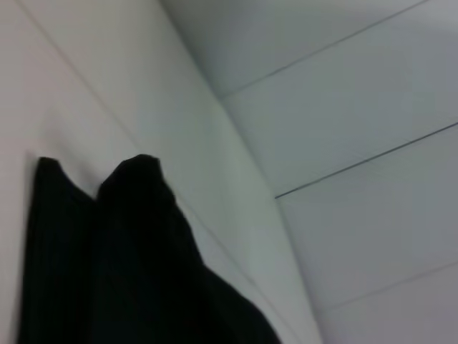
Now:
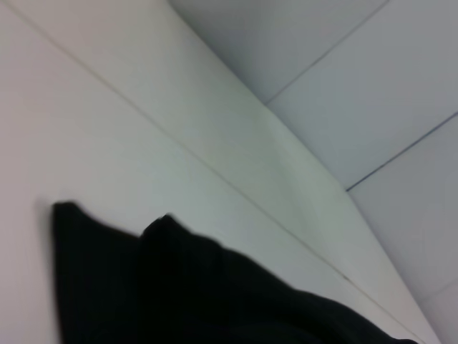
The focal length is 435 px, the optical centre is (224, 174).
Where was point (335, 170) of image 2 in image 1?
[270, 177]
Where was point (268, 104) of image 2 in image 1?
[221, 99]
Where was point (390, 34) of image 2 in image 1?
[348, 63]
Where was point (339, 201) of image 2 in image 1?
[266, 206]
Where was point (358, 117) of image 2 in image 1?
[302, 132]
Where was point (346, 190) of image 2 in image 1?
[275, 198]
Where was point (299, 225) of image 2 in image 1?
[220, 225]
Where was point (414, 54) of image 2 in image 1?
[365, 87]
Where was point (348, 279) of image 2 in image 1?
[253, 284]
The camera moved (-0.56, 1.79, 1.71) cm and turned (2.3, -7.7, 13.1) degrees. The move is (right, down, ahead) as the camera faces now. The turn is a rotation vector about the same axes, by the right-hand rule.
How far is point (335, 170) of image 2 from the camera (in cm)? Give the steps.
Match in image 1: (270, 177)
Lens distortion: small
Corrected for the turn = (270, 177) rotated by (-2.3, 7.7, -13.1) degrees = (331, 177)
Parallax in y = 177 - 170 = 7 px, too small to triangulate
Estimated depth: about 123.6 cm
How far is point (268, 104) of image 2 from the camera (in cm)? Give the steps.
Match in image 1: (221, 99)
Lens distortion: small
Corrected for the turn = (221, 99) rotated by (-2.3, 7.7, -13.1) degrees = (264, 112)
Parallax in y = 112 - 104 = 8 px, too small to triangulate
Estimated depth: about 112.6 cm
